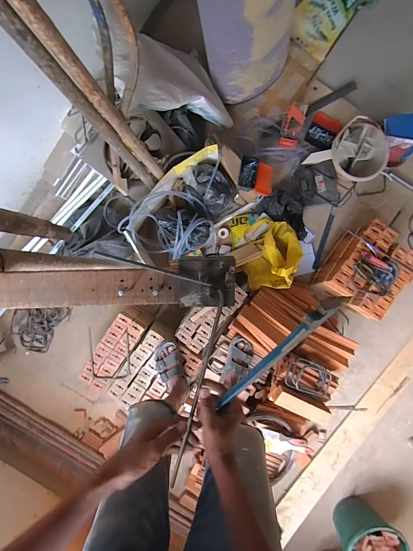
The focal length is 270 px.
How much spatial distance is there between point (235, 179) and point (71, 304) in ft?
3.176

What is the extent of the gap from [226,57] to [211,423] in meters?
1.275

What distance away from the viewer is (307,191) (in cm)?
129.8

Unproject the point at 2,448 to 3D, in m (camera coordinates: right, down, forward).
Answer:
(-1.029, 0.872, 1.360)

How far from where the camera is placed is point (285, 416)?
111.0 centimetres

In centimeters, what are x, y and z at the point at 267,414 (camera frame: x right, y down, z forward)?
(24.9, 57.3, 111.1)

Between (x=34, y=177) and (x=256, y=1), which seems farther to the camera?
(x=34, y=177)

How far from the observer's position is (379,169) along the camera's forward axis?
122.7 centimetres

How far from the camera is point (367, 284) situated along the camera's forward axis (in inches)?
45.96

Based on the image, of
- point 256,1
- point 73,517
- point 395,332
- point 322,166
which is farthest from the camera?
point 395,332

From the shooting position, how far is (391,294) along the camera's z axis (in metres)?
1.176

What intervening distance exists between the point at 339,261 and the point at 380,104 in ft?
3.538

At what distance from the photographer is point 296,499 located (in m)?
1.410

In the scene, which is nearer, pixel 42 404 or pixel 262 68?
pixel 262 68

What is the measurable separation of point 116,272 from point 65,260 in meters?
0.308

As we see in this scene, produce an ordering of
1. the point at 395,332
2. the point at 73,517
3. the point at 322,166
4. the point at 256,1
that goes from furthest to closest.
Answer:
the point at 395,332
the point at 322,166
the point at 256,1
the point at 73,517

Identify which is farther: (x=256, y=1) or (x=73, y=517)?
(x=256, y=1)

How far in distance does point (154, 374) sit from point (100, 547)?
72.5 centimetres

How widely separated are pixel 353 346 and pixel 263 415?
49.5 centimetres

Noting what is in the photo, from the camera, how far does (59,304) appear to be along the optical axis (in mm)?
444

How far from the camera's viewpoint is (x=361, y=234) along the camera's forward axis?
3.897 feet

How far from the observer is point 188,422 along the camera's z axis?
1.487 ft

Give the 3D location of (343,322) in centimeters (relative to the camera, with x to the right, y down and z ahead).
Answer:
(70.7, 24.4, 139.4)
